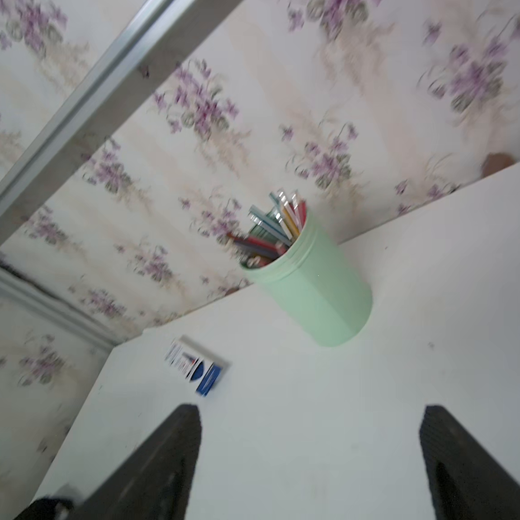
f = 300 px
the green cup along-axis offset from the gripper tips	217 millimetres
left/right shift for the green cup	right: 6 millimetres
